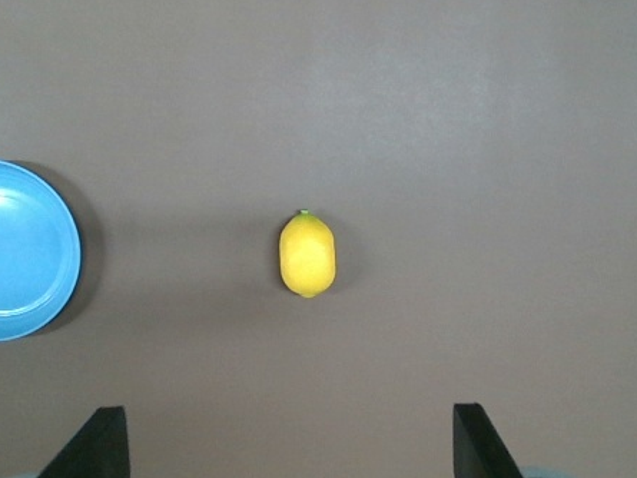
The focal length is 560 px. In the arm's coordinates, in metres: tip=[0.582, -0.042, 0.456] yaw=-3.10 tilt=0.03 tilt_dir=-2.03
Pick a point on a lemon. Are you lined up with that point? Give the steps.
Lemon: pixel (307, 241)
Going straight down, the gripper lands at: (308, 233)
Offset right in the image ≈ -0.001 m
Offset up in the image ≈ -0.007 m
Image right, in the arm's axes = (cos(yaw), sin(yaw)) = (cos(-3.10), sin(-3.10)) = (-0.999, -0.042)
Image up, in the arm's axes = (-sin(yaw), cos(yaw)) = (0.042, -0.999)
Move = offset right * image right + offset up * image up = -0.001 * (-0.999, -0.042) + (-0.007) * (0.042, -0.999) = (0.001, 0.007) m
Target = tip + move = (0.582, -0.042) + (0.001, 0.007) = (0.583, -0.035) m
Distance to move = sqrt(0.001^2 + 0.007^2) = 0.007 m
Lined up (within 0.02 m)? 0.007 < 0.02, so yes
